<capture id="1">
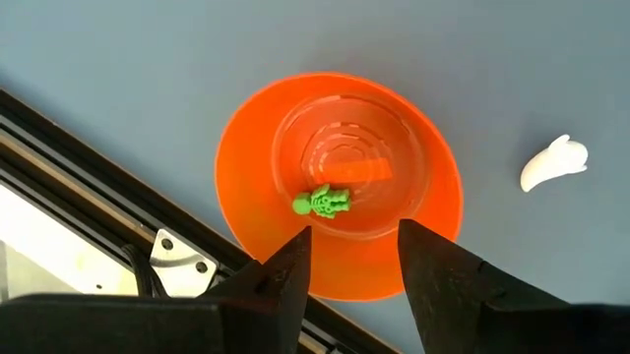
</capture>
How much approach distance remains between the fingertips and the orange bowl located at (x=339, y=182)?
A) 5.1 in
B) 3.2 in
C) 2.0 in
B)
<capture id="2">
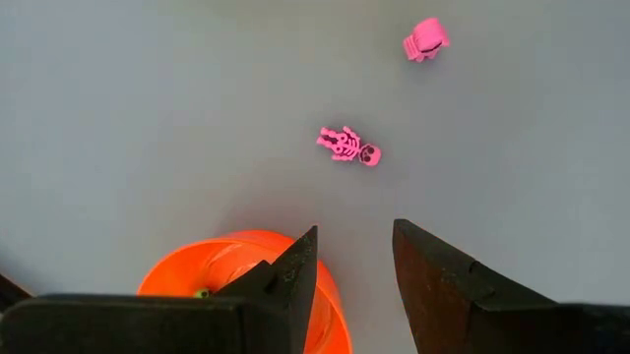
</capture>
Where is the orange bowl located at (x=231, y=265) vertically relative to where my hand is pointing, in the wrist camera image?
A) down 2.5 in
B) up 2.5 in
A)
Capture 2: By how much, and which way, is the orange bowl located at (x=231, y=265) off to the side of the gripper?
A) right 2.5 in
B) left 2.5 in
B)
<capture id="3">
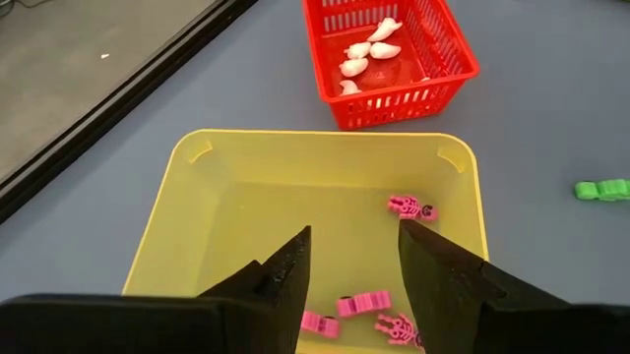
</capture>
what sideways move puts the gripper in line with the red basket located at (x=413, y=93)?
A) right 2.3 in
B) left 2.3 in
A)
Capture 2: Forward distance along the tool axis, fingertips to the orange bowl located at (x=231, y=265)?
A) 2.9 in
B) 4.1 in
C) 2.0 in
A)
